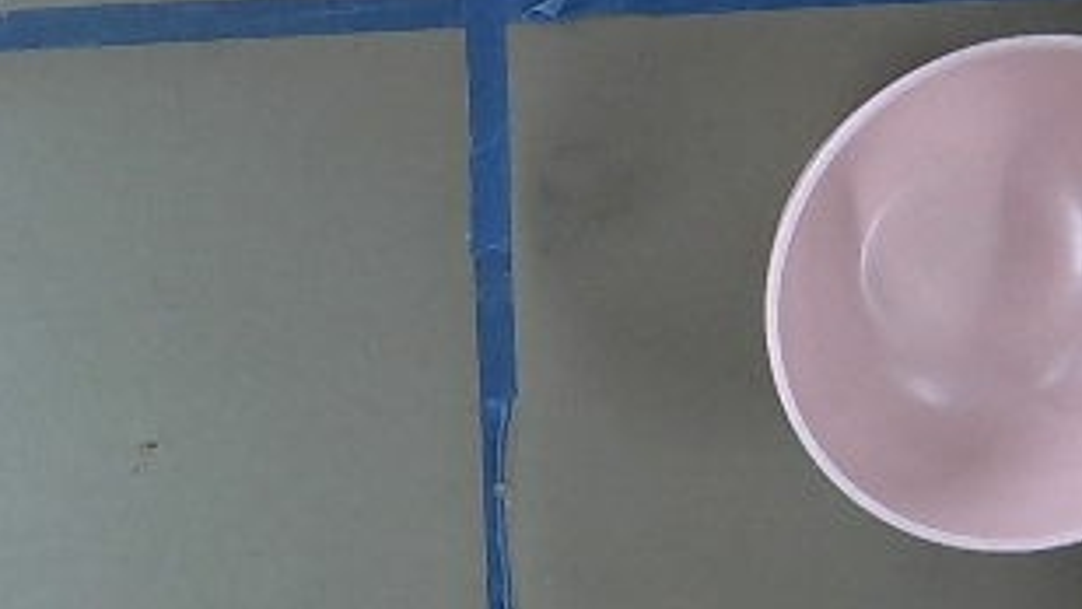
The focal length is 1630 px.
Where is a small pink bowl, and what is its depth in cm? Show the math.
Location: (1027, 281)
Edges: (1027, 36), (1027, 547)
Size in pixels = 547 - 36 = 511 px
Real size: about 11.9 cm
Depth = focal length * real size / size in pixels = 1630 * 11.9 / 511 = 38.0 cm
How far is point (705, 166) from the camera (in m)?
0.413
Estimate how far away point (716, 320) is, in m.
0.423
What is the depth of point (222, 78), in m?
0.403
